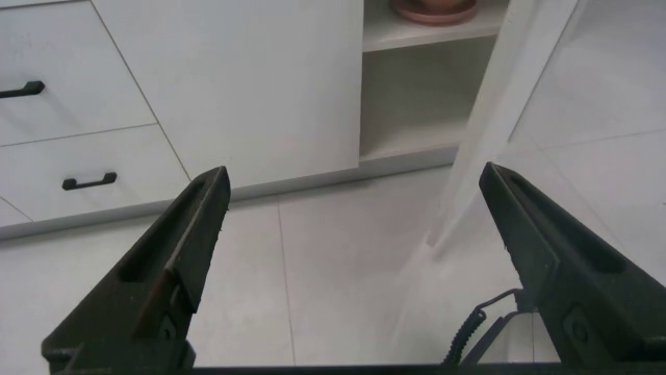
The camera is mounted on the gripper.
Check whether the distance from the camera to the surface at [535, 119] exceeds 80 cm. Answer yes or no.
Yes

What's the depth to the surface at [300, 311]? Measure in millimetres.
Somewhere near 742 mm.

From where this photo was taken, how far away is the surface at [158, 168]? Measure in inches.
About 28.8 in from the camera.

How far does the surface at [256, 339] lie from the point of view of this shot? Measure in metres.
0.709 m or so.

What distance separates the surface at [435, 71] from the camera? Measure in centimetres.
About 106.2 cm.

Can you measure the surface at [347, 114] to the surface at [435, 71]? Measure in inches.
approx 19.6 in

